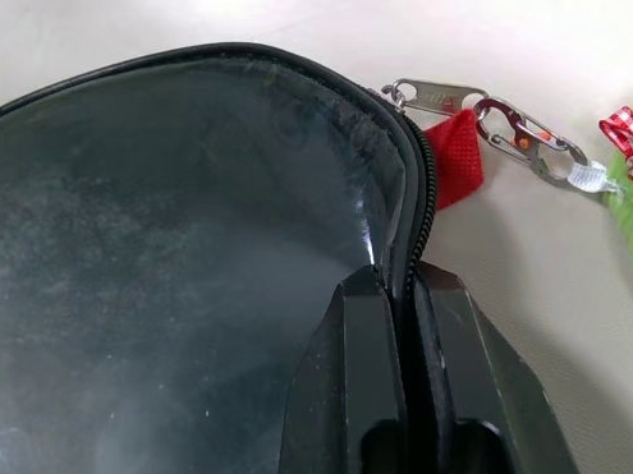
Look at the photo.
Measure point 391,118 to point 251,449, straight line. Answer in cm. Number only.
7.3
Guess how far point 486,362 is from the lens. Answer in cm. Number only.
6.6
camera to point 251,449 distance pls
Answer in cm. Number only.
9.5
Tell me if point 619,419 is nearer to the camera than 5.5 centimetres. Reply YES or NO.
NO
